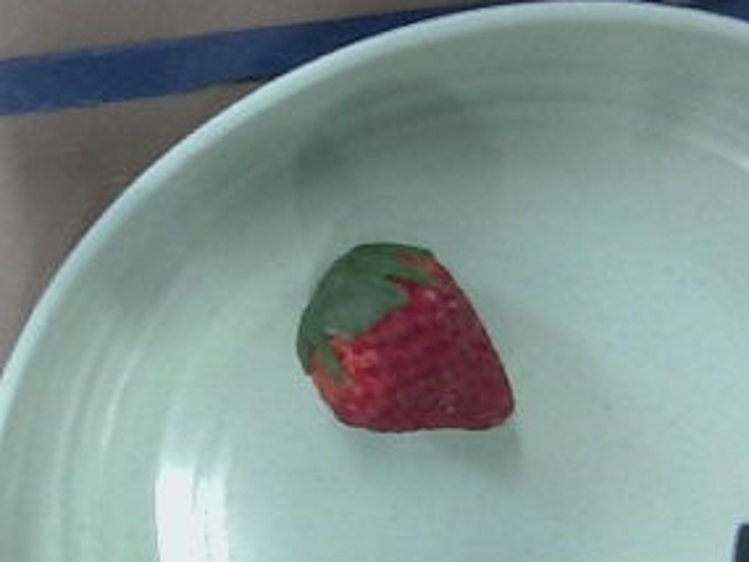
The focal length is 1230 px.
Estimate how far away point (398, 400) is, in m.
0.201
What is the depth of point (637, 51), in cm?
19.2
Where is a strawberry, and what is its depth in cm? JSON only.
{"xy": [398, 355], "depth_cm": 19.8}
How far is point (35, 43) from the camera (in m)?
0.209
